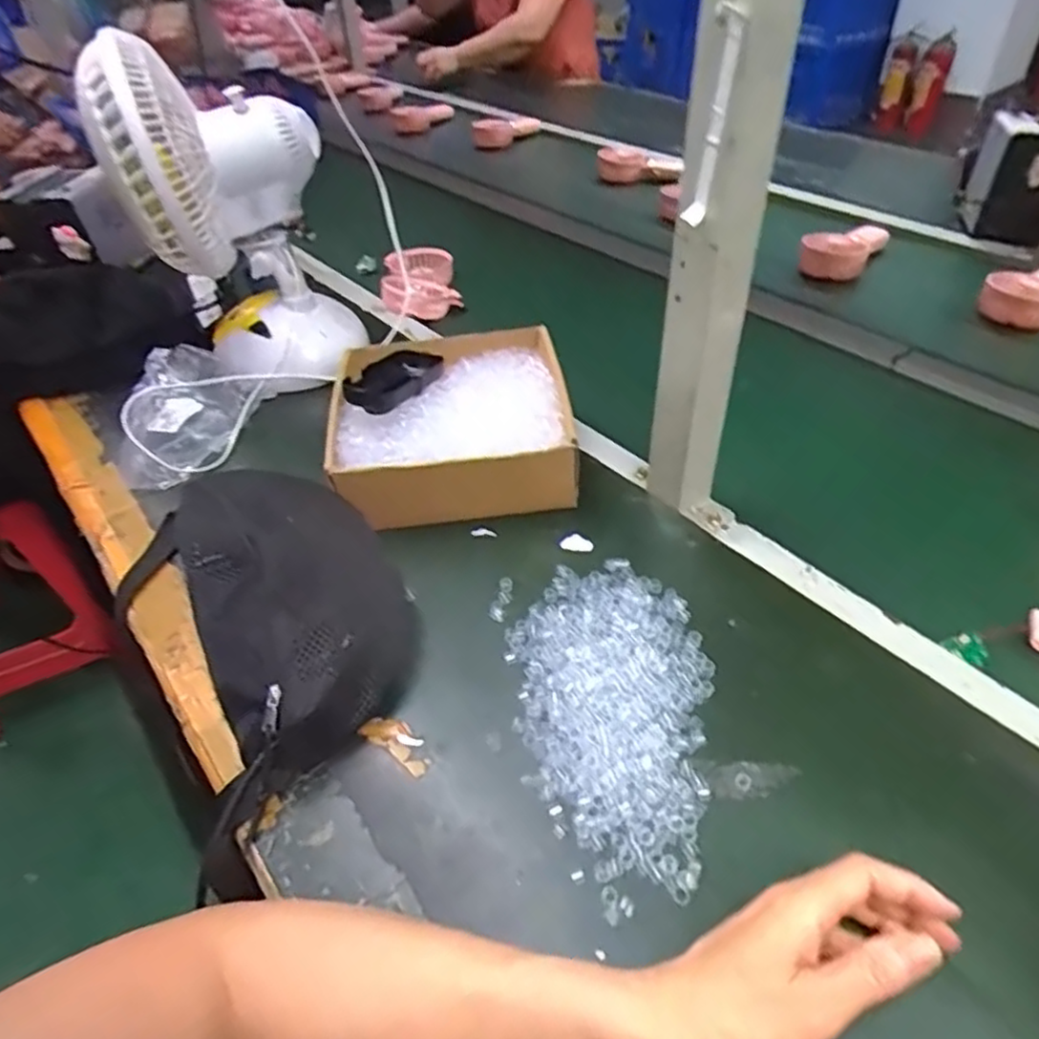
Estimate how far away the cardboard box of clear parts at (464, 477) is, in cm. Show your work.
Endpoints: (325, 431), (575, 430)
True span ~ 23.0 cm
Apparent span = sqrt((575 - 325)**2 + (431 - 430)**2) = 250 px
Focal length ~ 710 px
Depth = focal length * true span / apparent span = 710 * 23.0 / 250 = 65.3 cm
